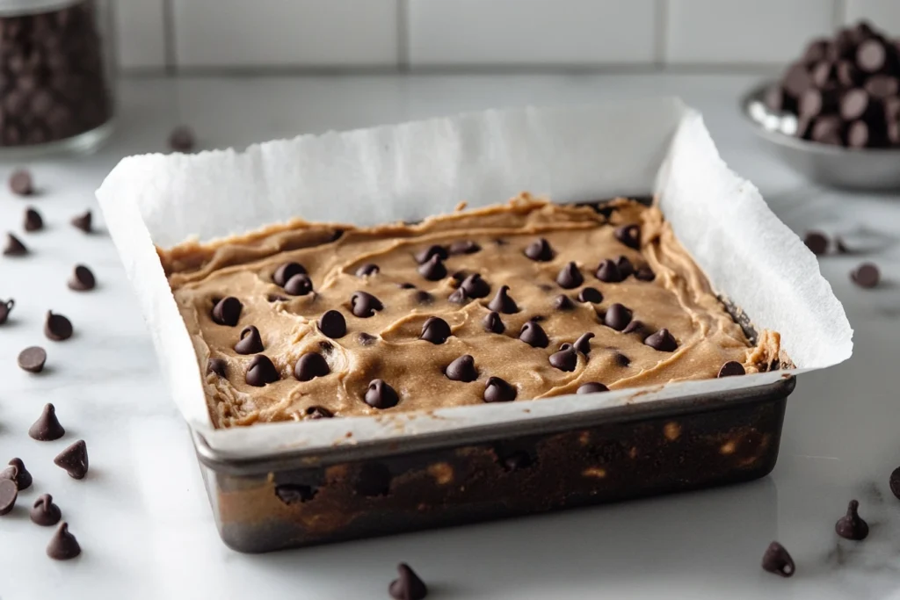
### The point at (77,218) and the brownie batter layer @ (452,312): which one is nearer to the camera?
The brownie batter layer @ (452,312).

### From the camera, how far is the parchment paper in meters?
0.689 m.

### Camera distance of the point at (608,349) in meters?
0.600 m.

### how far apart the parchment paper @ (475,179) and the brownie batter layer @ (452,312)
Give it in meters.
0.086 m.

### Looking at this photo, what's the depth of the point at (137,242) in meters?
0.585 m.

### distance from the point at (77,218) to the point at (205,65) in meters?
0.175 m.

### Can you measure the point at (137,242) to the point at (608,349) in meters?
0.152 m.

